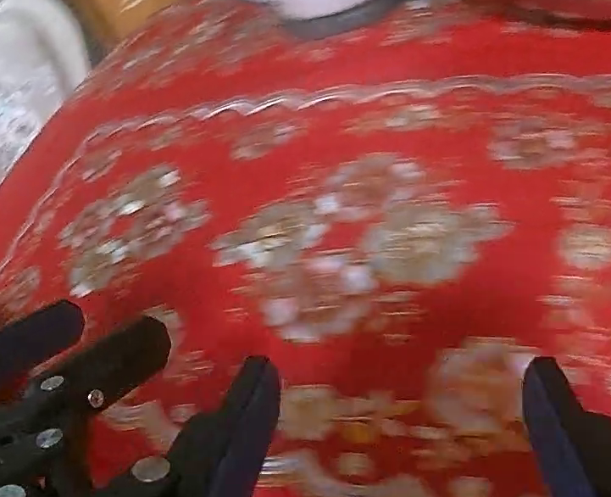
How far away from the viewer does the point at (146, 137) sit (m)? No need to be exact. 0.48 m
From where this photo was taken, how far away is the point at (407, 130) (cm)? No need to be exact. 33 cm
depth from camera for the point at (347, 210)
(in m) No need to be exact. 0.31 m
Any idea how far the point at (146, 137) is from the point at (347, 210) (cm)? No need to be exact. 27 cm
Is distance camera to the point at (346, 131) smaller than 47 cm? Yes
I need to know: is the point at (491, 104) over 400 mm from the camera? No
